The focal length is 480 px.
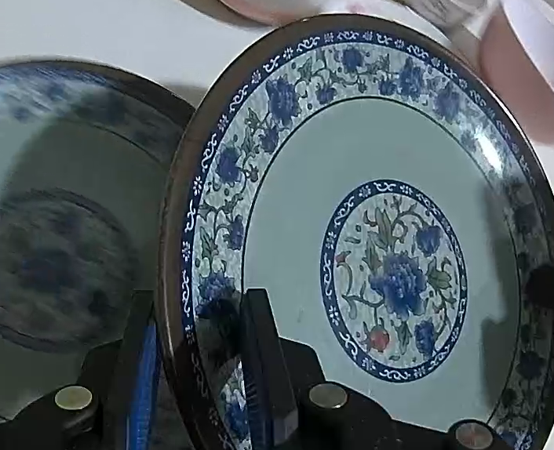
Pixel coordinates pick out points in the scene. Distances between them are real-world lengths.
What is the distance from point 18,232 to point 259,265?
110 millimetres

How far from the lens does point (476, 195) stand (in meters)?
0.200

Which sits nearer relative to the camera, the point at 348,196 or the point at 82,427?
the point at 82,427

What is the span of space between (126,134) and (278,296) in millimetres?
119

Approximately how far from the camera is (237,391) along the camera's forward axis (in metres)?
0.120

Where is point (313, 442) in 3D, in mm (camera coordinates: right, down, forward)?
(7, 37, 77)

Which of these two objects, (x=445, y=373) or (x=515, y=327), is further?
(x=515, y=327)

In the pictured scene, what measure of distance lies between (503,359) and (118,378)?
0.550ft

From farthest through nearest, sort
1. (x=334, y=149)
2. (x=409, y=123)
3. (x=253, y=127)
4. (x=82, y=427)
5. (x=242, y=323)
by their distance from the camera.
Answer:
(x=409, y=123)
(x=334, y=149)
(x=253, y=127)
(x=242, y=323)
(x=82, y=427)

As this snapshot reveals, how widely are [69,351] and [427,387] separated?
13.9 cm

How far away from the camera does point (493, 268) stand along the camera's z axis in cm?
19.8

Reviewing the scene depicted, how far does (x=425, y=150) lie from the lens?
188 millimetres

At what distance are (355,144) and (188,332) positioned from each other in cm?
9.1

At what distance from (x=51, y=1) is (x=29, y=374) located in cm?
21.1

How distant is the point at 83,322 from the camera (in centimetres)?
18.3

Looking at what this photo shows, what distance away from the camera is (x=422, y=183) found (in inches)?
7.26

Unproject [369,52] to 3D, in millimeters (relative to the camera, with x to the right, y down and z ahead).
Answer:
(36, -63, 171)

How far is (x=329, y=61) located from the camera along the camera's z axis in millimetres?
159

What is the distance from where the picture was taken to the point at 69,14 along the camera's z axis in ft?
0.801

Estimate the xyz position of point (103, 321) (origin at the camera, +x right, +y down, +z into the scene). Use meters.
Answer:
(-0.070, 0.041, 0.187)

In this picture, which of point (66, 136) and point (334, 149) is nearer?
point (334, 149)

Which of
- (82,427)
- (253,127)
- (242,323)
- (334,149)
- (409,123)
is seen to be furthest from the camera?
(409,123)

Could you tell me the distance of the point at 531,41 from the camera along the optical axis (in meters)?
0.414
